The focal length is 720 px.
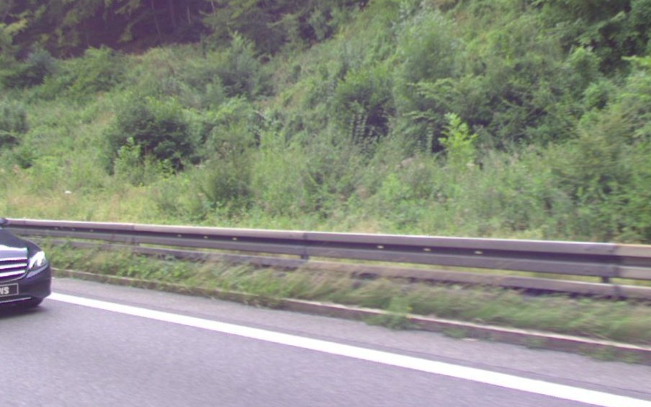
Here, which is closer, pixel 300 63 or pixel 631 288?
pixel 631 288

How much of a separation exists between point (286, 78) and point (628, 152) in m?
44.2

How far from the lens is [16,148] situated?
5938cm

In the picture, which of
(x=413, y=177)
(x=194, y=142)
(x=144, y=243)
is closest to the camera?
(x=144, y=243)

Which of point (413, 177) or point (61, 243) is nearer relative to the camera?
point (61, 243)

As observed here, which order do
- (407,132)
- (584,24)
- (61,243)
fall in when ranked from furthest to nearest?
1. (407,132)
2. (584,24)
3. (61,243)

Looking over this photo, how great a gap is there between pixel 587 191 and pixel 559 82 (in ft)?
36.4

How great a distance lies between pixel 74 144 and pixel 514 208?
44.9 m

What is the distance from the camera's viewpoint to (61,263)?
41.5 feet

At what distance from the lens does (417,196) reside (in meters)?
14.5

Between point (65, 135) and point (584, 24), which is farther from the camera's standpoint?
point (65, 135)

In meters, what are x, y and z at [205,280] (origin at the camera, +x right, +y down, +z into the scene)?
(-1.62, 1.01, 9.83)

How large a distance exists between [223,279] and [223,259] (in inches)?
18.1

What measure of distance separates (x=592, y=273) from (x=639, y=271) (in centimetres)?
45

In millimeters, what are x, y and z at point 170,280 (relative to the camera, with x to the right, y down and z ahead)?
(-2203, 1067, 10362)

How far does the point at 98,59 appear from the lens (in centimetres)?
7988

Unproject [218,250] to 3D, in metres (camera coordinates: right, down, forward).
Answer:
(-1.52, 0.64, 10.28)

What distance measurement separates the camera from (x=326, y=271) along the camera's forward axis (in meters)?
8.78

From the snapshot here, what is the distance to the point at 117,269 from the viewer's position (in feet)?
37.3

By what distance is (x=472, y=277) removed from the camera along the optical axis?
7414 millimetres

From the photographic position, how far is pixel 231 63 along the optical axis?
56.5 m

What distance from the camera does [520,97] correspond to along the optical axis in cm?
2399

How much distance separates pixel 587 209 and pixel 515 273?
4.23m
